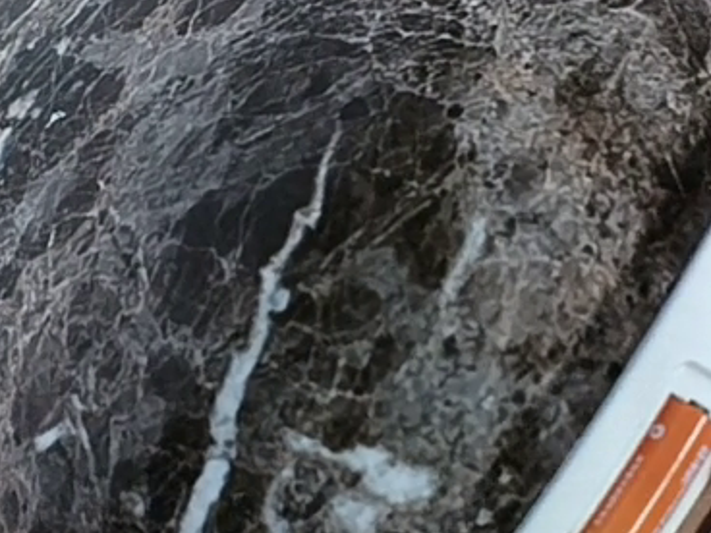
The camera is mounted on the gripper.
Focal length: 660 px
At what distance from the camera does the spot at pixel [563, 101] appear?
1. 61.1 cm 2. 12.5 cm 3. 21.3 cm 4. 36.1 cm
2.

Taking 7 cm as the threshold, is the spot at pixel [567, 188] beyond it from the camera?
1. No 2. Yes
2.

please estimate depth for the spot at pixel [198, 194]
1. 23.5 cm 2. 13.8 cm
2.

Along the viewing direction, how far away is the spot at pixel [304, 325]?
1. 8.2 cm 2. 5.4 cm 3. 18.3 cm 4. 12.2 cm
4.

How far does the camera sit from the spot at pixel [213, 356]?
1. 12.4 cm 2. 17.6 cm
1.

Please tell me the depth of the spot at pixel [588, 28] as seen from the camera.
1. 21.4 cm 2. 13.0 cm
2.

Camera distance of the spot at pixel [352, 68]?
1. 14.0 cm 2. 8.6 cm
1.

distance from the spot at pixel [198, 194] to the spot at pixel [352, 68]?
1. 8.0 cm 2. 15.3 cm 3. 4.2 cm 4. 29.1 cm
3.

